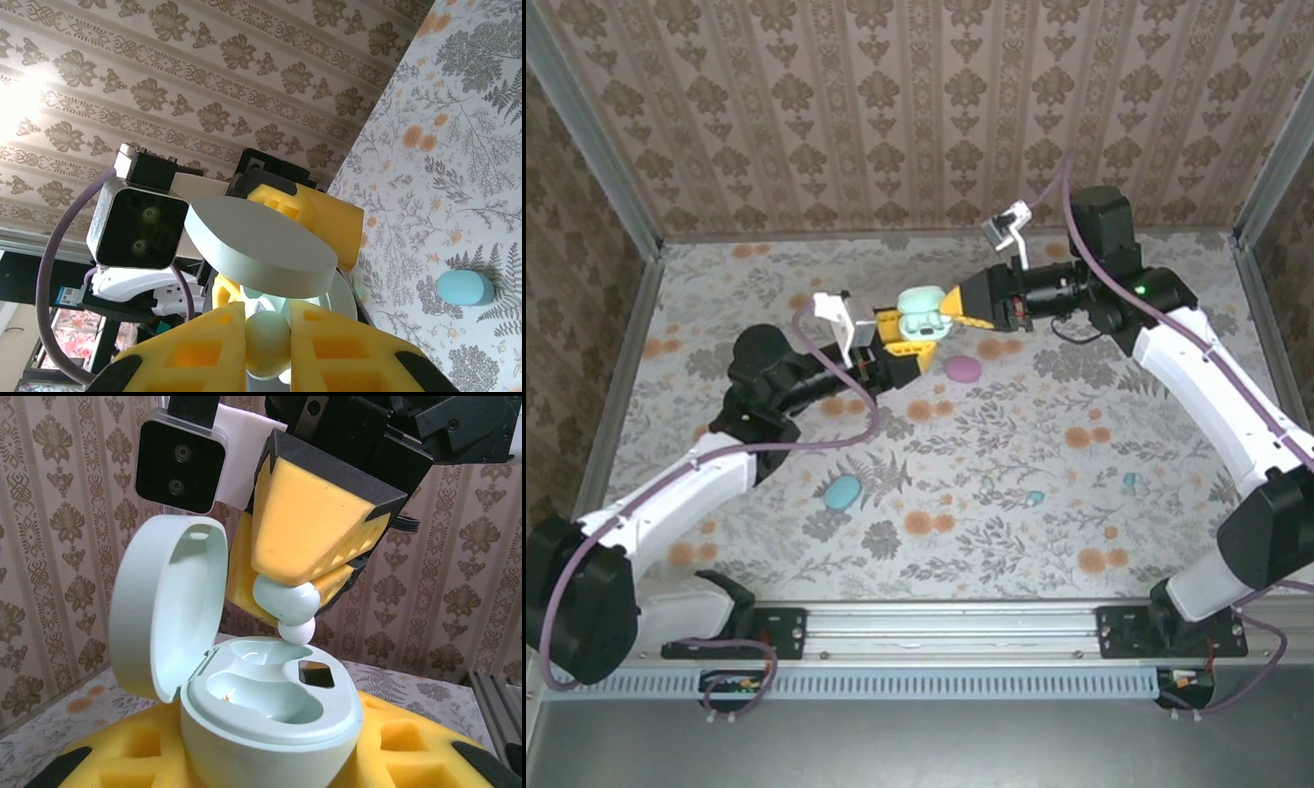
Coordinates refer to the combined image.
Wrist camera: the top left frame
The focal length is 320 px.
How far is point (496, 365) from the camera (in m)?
0.343
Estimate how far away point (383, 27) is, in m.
0.653
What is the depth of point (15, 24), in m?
0.539
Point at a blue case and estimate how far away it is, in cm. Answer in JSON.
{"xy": [465, 288], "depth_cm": 36.9}
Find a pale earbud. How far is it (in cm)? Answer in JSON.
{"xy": [267, 342], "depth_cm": 8.1}
